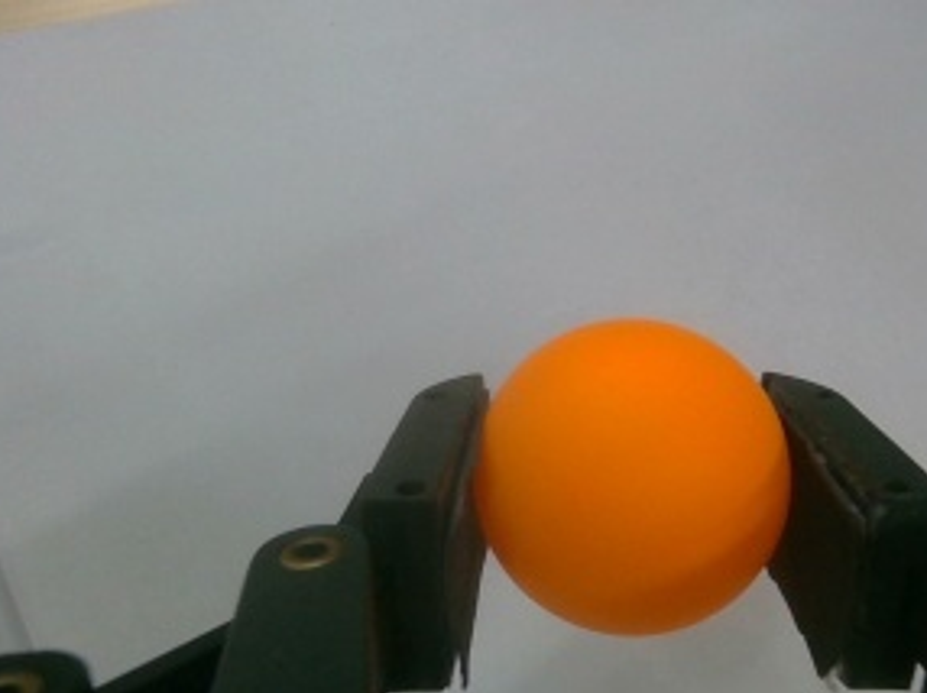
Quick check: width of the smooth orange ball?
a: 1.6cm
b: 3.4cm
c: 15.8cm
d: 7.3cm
b

